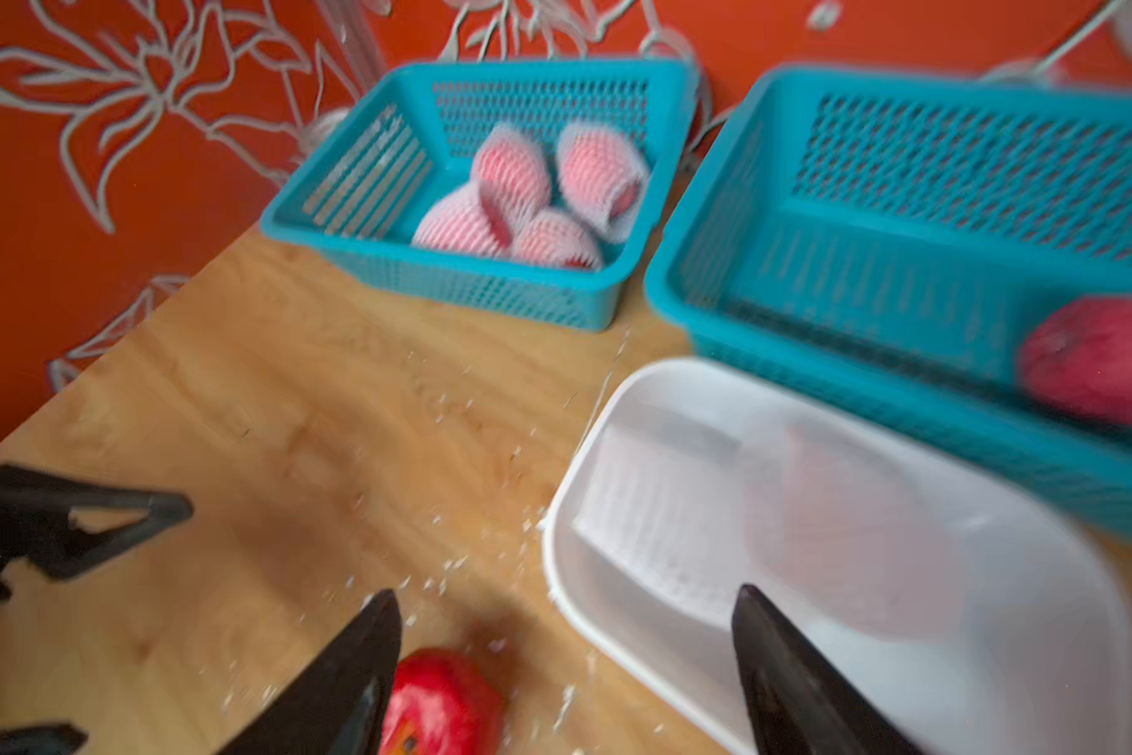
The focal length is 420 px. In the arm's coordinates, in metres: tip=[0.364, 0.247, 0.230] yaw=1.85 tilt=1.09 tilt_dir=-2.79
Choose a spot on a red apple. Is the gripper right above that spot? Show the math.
Red apple: at (445, 706)
Where the gripper would land: (610, 654)
Offset right in the picture ≈ -0.085 m
Offset up in the picture ≈ -0.021 m
Picture right, in the arm's axes = (cos(yaw), sin(yaw)) = (cos(1.85), sin(1.85)) = (-0.276, 0.961)
Picture up, in the arm's axes = (-sin(yaw), cos(yaw)) = (-0.961, -0.276)
Move = offset right × picture right + offset up × picture up = -0.085 × (-0.276, 0.961) + (-0.021) × (-0.961, -0.276) = (0.044, -0.076) m
New position = tip + move = (0.364, 0.247) + (0.044, -0.076) = (0.408, 0.171) m
Distance to move = √(0.044² + (-0.076)²) = 0.088 m
Lined up (within 0.02 m)? 0.088 ≥ 0.02, so no
